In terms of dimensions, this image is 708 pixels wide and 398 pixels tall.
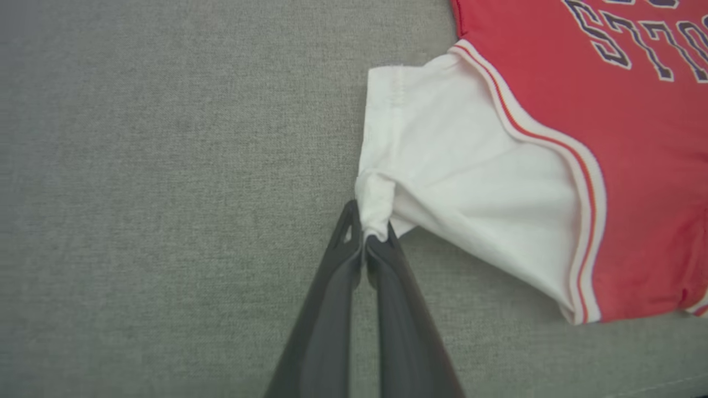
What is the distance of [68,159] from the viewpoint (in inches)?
4.86

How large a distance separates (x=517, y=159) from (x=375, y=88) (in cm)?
7.9

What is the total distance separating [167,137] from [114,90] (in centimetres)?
4.7

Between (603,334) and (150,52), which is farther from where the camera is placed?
(150,52)

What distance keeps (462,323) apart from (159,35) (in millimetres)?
222

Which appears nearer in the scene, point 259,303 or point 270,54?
point 259,303

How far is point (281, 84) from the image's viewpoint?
144 millimetres

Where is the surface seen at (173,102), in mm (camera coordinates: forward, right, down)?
(137, -93, -46)

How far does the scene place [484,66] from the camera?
15.0 cm

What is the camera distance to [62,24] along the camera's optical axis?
0.16m

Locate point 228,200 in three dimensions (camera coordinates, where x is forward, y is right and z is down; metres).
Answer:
(0.122, -0.056, 0.004)

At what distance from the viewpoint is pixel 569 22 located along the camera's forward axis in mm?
165

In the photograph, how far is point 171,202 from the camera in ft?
0.40

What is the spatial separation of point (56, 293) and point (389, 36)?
0.21m

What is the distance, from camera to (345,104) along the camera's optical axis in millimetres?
142

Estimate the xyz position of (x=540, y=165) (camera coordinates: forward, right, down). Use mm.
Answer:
(129, 91, -13)

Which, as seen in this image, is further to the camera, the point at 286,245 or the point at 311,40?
the point at 311,40

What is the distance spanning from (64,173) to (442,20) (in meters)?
0.22

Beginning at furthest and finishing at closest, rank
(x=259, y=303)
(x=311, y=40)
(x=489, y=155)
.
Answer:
(x=311, y=40) → (x=489, y=155) → (x=259, y=303)

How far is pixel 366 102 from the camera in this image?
0.453 feet

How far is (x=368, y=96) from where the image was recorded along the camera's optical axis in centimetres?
13.9

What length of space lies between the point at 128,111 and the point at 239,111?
2.25 inches

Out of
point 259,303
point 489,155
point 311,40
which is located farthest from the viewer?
point 311,40
